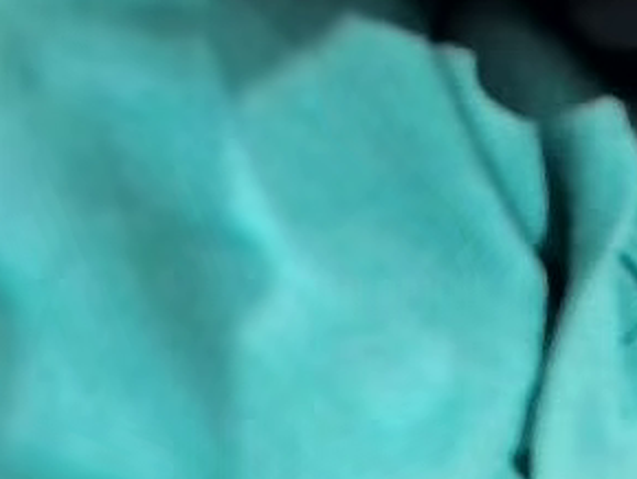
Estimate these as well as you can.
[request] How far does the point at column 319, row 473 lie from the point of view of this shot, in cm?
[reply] 6.4 cm.
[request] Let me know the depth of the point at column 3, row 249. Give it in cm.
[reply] 7.6 cm.
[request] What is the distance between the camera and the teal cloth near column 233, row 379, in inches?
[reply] 2.5 in.
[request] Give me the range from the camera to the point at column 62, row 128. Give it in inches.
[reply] 3.0 in.
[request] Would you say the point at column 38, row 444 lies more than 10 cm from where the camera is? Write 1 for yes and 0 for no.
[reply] 0
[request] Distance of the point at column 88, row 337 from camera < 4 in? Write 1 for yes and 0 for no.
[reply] 1
